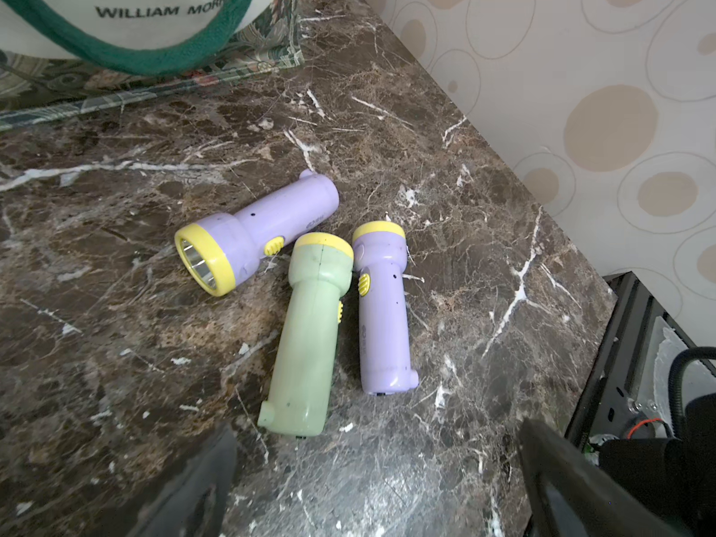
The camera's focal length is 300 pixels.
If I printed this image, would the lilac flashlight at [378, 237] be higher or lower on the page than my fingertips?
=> higher
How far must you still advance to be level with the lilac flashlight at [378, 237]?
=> ~0.157 metres
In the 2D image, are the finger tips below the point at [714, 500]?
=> no
